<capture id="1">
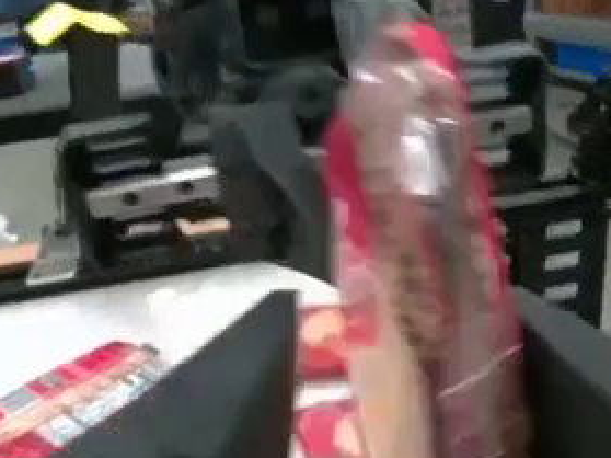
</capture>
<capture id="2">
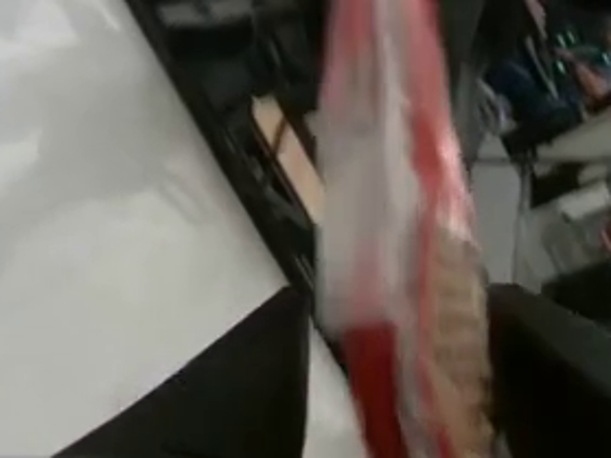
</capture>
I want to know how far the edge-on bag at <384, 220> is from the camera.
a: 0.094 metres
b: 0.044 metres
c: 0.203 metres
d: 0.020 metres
a: 0.094 metres
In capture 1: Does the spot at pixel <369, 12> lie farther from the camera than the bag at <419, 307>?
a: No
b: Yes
b: Yes
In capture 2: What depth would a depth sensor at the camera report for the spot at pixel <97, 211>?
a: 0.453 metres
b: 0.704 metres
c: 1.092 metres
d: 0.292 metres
a: 0.453 metres
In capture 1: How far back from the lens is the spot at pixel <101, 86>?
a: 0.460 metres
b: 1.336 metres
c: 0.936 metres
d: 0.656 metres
d: 0.656 metres
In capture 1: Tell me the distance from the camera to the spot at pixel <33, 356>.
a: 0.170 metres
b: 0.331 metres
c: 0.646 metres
c: 0.646 metres
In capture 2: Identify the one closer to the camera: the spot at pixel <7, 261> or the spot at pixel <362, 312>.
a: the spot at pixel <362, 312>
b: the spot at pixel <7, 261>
a: the spot at pixel <362, 312>
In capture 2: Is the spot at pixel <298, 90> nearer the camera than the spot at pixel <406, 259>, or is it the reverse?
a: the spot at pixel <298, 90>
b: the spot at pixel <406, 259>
b: the spot at pixel <406, 259>
